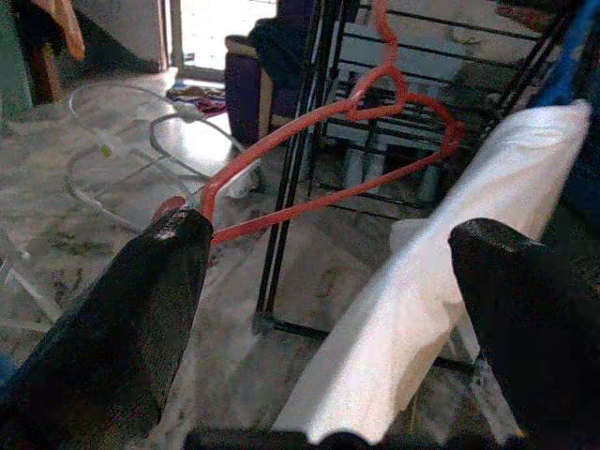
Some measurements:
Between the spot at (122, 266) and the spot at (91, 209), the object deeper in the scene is the spot at (91, 209).
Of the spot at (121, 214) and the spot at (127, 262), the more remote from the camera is the spot at (121, 214).
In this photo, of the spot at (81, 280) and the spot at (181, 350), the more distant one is the spot at (81, 280).
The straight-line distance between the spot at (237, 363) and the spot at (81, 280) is 469 mm.
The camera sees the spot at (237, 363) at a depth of 858 mm.
